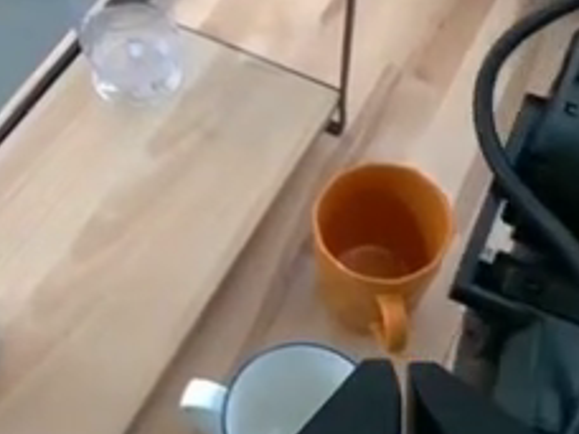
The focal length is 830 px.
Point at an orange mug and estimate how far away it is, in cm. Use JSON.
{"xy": [384, 217], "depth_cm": 57.1}
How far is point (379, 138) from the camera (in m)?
0.665
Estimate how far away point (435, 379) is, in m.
0.098
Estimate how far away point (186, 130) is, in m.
0.602
